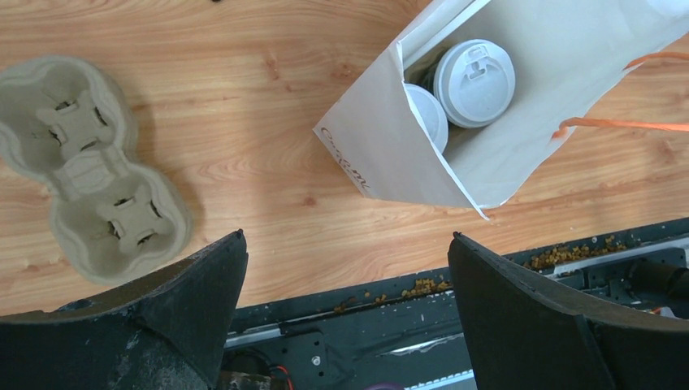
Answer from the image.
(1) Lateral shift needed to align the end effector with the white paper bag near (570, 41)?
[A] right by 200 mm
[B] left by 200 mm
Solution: A
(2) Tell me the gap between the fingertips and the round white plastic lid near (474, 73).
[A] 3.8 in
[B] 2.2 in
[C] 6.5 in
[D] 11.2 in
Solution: D
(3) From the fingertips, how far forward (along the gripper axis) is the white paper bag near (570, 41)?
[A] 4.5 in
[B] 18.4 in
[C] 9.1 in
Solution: C
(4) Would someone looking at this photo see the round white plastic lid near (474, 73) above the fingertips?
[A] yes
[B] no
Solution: A
